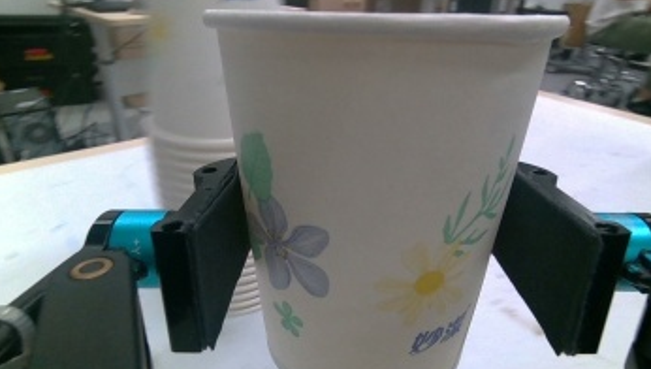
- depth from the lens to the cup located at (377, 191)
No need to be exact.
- 3 inches
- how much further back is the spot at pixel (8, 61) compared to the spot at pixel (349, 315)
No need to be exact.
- 84 inches
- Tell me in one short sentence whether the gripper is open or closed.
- The gripper is partly open, with its jaws on either side of a paper cup.
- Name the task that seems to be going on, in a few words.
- Picking up or placing a paper cup
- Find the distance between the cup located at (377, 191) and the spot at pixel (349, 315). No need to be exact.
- 1 inch
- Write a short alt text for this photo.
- A robot gripper holds a floral paper cup above a white table, with a stack of white cups behind it.
